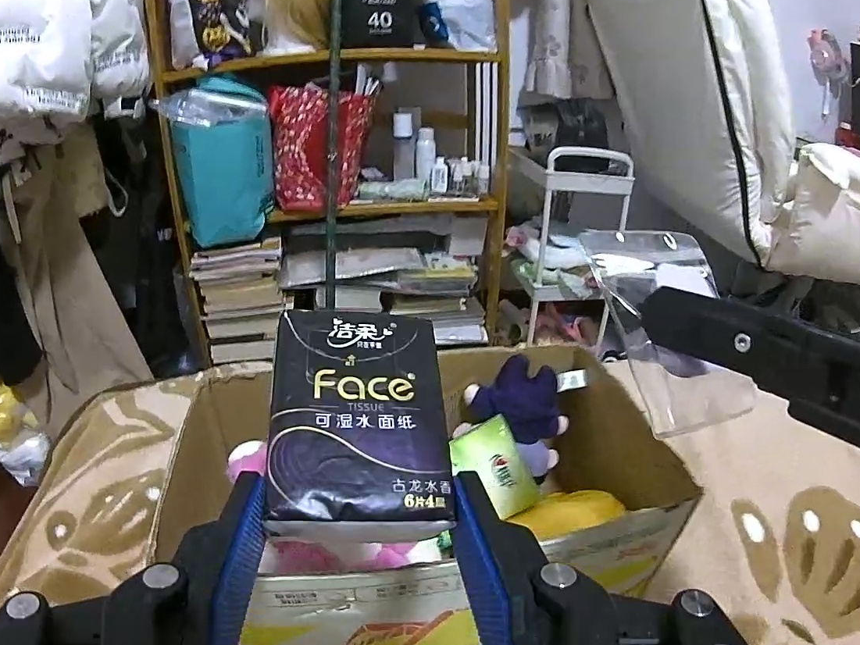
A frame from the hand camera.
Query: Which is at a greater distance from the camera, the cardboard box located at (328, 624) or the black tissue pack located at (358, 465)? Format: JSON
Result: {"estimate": "cardboard box"}
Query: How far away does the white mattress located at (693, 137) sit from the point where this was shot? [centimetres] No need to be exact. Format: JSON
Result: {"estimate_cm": 66}
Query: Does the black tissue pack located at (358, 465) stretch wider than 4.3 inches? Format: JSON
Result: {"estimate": false}
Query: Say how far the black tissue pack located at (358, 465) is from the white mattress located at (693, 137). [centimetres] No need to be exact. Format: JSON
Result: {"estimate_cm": 93}
